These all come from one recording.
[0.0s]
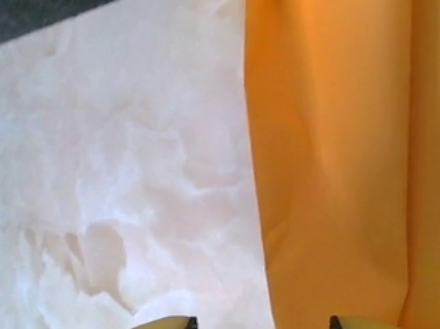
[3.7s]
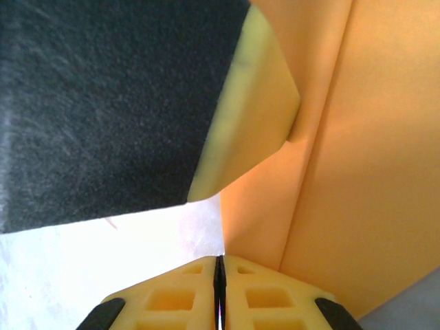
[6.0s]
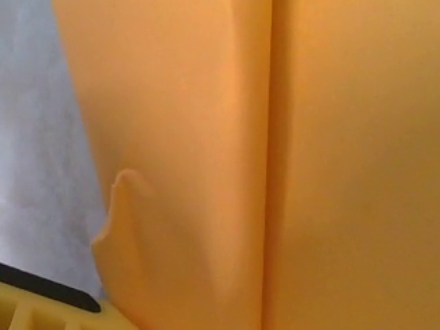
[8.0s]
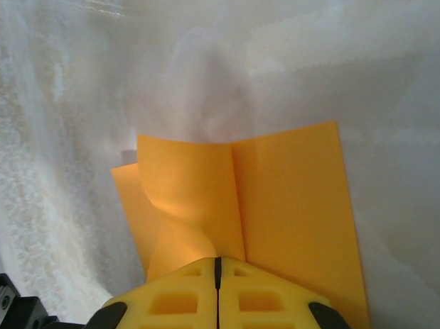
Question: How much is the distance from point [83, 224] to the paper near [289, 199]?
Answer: Around 6.3 inches.

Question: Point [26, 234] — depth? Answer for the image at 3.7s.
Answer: Around 8.1 inches.

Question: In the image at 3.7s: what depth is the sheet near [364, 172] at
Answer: Around 2.7 inches.

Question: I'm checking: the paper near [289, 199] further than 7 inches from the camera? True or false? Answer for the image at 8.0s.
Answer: False.

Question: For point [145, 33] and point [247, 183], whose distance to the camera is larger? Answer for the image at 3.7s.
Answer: Point [247, 183].

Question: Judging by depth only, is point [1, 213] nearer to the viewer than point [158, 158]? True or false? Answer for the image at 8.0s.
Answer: False.

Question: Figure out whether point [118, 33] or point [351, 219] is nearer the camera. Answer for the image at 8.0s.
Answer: Point [351, 219].

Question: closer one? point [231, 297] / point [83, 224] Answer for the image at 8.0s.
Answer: Point [231, 297].

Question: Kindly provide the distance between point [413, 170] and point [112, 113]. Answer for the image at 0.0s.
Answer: Around 4.0 inches.

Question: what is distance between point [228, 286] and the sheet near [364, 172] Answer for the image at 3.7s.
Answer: Around 1.8 inches.

